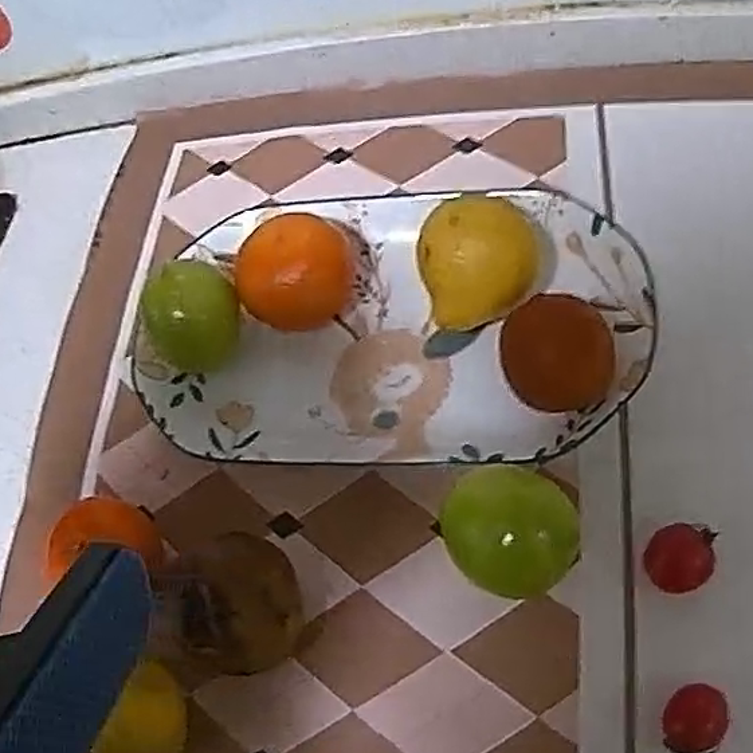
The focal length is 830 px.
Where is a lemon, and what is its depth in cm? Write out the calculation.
Position in the image: (475, 248)
Opposite edges: (420, 276), (537, 241)
Size in the image = √((537 - 420)² + (276 - 241)²) = 122 px
True size ≈ 5.9 cm
Distance from the camera = focal length × true size / size in the image = 830 × 5.9 / 122 = 40.1 cm
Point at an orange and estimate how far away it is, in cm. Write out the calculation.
Position in the image: (297, 261)
Opposite edges: (234, 271), (353, 271)
Size in the image = 353 - 234 = 119 px
True size ≈ 6.3 cm
Distance from the camera = focal length × true size / size in the image = 830 × 6.3 / 119 = 43.9 cm
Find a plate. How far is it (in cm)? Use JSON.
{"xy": [371, 387], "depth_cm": 42.4}
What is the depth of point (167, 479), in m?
0.421
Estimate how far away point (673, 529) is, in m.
0.349
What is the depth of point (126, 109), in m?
0.566
